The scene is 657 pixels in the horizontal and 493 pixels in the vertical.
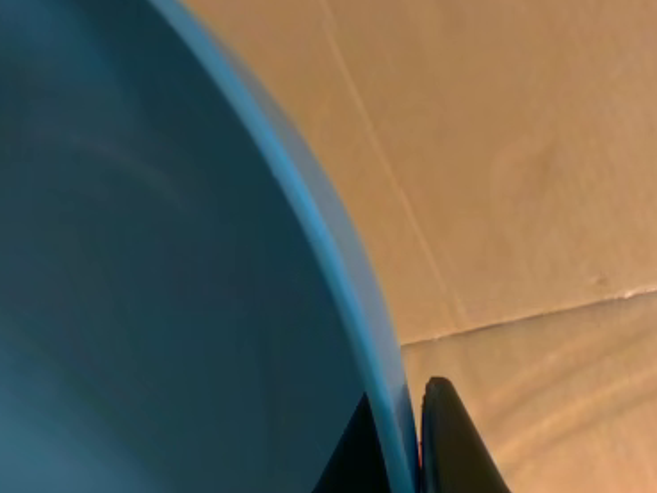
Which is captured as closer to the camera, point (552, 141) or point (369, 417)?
point (369, 417)

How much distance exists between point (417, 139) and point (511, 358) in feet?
0.49

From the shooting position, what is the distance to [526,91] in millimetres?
293

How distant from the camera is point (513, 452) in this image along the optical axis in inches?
15.21

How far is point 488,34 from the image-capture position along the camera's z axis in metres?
0.29

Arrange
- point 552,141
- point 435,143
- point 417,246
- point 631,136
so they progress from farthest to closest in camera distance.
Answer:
point 417,246
point 435,143
point 552,141
point 631,136

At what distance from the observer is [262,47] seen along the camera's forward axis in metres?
0.38

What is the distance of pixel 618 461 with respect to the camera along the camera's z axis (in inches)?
13.57

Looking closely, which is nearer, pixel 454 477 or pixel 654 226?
pixel 454 477

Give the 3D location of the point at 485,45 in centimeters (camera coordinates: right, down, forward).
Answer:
(8.4, -10.7, 29.6)

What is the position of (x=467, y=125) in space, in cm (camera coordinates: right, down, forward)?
(7.9, -6.9, 31.8)

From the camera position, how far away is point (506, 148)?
310 mm

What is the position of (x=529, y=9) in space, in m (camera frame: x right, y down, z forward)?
(0.102, -0.120, 0.277)

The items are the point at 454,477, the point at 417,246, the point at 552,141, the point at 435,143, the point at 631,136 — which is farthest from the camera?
the point at 417,246

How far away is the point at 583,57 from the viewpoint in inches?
10.66

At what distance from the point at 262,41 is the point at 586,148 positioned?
0.702 ft

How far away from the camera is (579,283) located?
316 millimetres

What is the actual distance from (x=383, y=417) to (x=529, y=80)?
0.843 ft

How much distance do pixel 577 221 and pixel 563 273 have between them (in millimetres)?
33

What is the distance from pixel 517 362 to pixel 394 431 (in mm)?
308

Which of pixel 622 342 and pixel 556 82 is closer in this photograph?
pixel 556 82

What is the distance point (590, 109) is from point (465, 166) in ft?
0.25

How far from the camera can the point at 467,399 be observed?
1.283 ft
